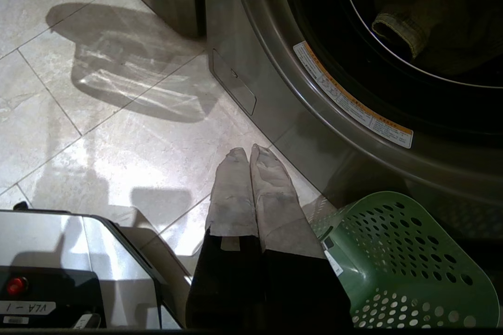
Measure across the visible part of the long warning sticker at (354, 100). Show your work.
Actual size ≈ 24.0 cm
Opposite edges: (292, 49), (410, 147)
Size in pixels = √((410 − 292)² + (147 − 49)²) = 153 px
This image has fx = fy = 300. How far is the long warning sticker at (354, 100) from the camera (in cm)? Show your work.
Depth = focal length × actual size ÷ size in pixels = 300 × 24.0 ÷ 153 = 47.1 cm
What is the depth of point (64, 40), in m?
0.857
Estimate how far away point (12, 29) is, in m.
0.859
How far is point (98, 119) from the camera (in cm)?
81.0
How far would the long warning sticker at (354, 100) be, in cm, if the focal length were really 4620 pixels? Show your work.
Depth = focal length × actual size ÷ size in pixels = 4620 × 24.0 ÷ 153 = 724.7 cm
